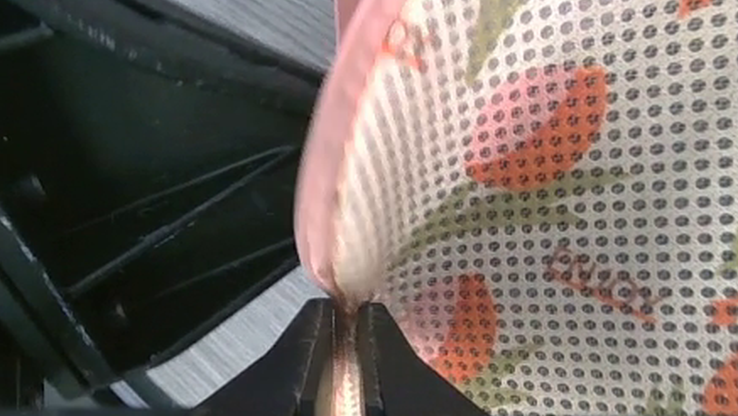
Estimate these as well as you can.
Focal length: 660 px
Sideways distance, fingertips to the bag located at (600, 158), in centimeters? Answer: right by 4.9 centimeters
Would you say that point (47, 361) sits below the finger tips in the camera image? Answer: yes
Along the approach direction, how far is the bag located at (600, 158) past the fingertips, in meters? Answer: around 0.010 meters
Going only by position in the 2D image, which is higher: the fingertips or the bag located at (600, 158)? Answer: the bag located at (600, 158)
